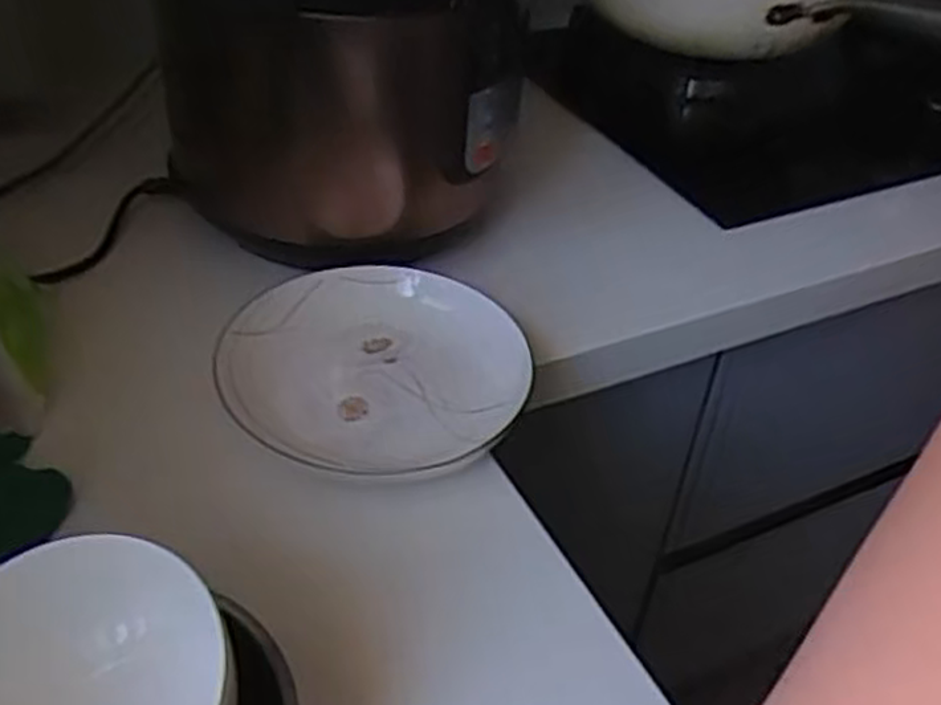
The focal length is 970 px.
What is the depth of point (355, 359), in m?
0.624
